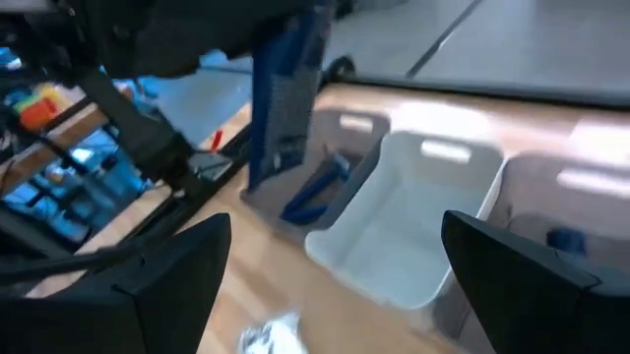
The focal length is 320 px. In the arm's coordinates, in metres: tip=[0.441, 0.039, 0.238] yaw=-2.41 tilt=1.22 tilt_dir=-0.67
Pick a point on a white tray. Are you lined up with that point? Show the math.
White tray: pixel (379, 249)
Where the gripper would land, going straight down: below the image
Error right in the image ≈ -0.035 m
Error up in the image ≈ 0.154 m
Image right, in the arm's axes = (cos(yaw), sin(yaw)) = (cos(-2.41), sin(-2.41)) = (-0.744, -0.668)
Image up, in the arm's axes = (-sin(yaw), cos(yaw)) = (0.668, -0.744)
Move = error right × image right + error up × image up = -0.035 × (-0.744, -0.668) + 0.154 × (0.668, -0.744) = (0.129, -0.091) m
Target = tip + move = (0.441, 0.039) + (0.129, -0.091) = (0.570, -0.052) m
Length of the move = √(0.129² + (-0.091)²) = 0.158 m
Lined up (within 0.02 m)? 0.158 ≥ 0.02, so no
